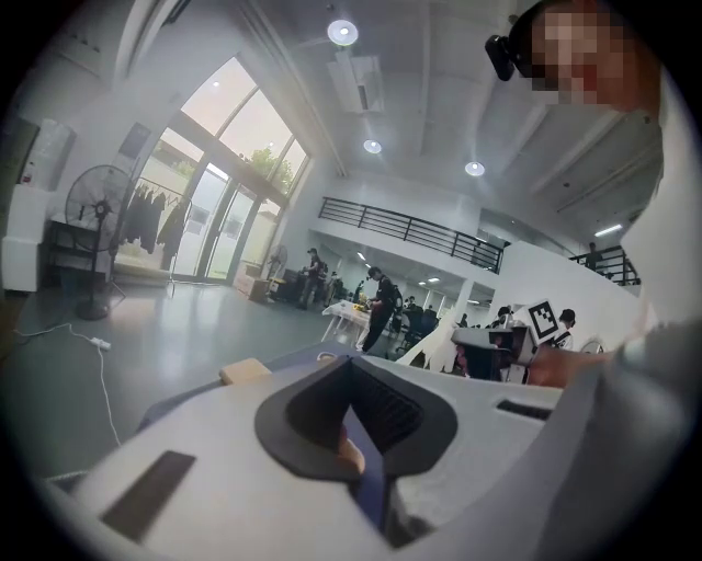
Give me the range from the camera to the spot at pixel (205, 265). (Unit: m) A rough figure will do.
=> The depth is 2.9 m.
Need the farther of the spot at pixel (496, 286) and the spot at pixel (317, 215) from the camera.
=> The farther one is the spot at pixel (317, 215).
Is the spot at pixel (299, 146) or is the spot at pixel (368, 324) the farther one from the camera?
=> Probably the spot at pixel (299, 146).
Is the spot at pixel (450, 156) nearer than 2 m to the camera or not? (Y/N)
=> N
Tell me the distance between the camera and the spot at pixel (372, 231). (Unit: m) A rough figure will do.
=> 5.1 m.
